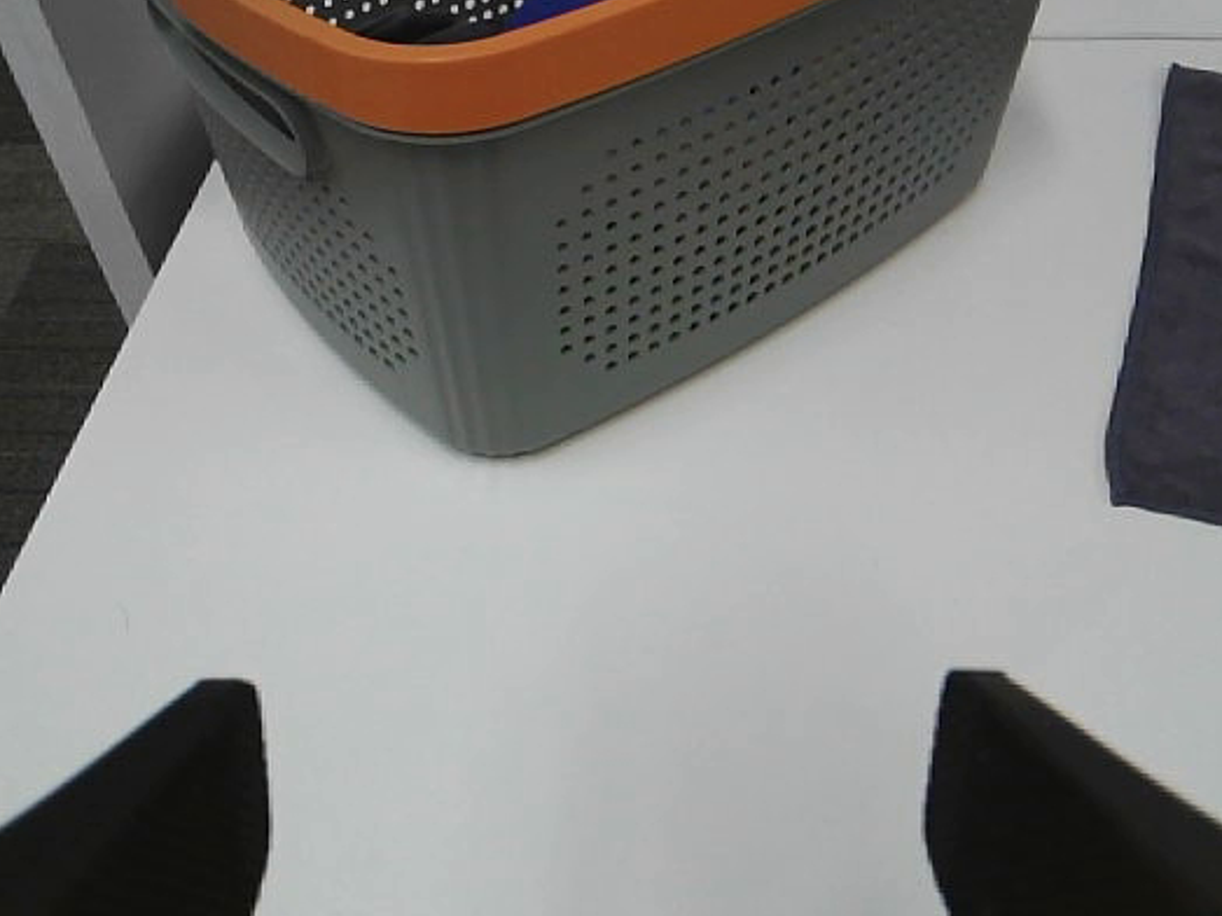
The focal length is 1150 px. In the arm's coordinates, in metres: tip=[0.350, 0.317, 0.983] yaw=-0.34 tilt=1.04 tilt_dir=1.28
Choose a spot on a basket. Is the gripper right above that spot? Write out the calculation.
Basket: at (533, 223)
Spot straight below the gripper: below the image
Error right in the image ≈ -0.028 m
Error up in the image ≈ 0.251 m
Image right, in the arm's axes = (cos(yaw), sin(yaw)) = (cos(-0.34), sin(-0.34)) = (0.943, -0.333)
Image up, in the arm's axes = (-sin(yaw), cos(yaw)) = (0.333, 0.943)
Move = error right * image right + error up * image up = -0.028 * (0.943, -0.333) + 0.251 * (0.333, 0.943) = (0.057, 0.246) m
Target = tip + move = (0.350, 0.317) + (0.057, 0.246) = (0.407, 0.563) m
Distance to move = sqrt(0.057^2 + 0.246^2) = 0.253 m
Lined up (within 0.02 m)? 0.253 >= 0.02, so no
